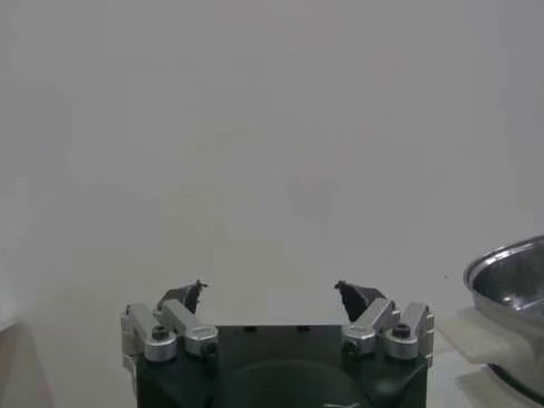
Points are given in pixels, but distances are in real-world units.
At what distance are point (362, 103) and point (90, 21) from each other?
1.559 feet

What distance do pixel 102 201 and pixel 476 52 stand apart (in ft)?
2.233

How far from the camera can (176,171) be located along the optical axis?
61.8cm

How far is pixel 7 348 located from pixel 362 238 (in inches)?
26.49

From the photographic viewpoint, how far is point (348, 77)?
24.35 inches

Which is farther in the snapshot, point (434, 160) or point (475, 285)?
point (434, 160)

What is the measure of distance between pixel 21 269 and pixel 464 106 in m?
0.820

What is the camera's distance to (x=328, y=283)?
0.655m

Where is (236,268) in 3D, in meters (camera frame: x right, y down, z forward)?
(-0.063, 0.114, 0.642)

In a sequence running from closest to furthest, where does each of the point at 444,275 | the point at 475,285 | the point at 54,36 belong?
the point at 475,285 → the point at 54,36 → the point at 444,275

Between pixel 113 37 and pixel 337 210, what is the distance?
47.7 cm

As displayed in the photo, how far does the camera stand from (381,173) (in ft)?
2.096

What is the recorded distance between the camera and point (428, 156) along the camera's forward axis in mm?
640

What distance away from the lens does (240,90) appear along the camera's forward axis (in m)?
0.612

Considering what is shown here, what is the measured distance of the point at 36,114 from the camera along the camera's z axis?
0.594 meters

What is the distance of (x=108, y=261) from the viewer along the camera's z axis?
626 mm

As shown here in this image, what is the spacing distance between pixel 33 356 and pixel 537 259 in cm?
79.4

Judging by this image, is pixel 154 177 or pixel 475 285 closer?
pixel 475 285

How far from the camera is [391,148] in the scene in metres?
0.635

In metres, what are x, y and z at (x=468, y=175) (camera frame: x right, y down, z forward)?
(0.338, -0.049, 0.647)

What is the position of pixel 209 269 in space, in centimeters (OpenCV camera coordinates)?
(-11.0, 11.6, 63.9)

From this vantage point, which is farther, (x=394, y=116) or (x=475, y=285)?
(x=394, y=116)

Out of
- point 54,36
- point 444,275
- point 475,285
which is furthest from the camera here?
point 444,275
